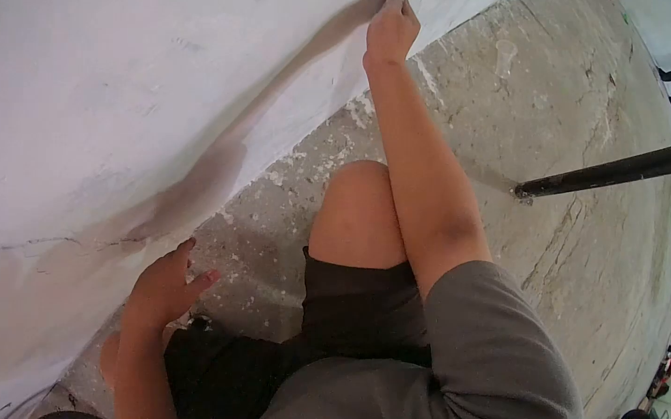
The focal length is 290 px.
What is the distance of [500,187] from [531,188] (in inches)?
4.42

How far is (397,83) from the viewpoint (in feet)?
0.989

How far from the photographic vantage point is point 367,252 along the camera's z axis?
328mm

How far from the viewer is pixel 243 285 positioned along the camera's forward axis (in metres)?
0.700

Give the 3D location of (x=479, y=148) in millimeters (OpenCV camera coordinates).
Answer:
(474, -195, 843)

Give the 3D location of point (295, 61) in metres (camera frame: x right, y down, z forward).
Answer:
(-0.049, -0.193, 0.338)

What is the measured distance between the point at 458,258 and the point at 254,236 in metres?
0.557

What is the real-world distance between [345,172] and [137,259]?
441mm

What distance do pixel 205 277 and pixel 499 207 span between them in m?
0.862

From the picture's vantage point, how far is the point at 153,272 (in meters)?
0.315

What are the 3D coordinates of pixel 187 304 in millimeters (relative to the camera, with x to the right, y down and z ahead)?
(-190, 126, 326)

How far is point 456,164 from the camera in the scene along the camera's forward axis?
294 mm

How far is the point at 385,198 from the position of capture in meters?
0.324

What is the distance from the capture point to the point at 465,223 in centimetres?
27.6

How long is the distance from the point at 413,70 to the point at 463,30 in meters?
0.334

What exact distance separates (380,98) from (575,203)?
3.647 ft

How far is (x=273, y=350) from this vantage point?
47.2 cm

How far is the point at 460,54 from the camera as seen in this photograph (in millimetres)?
856
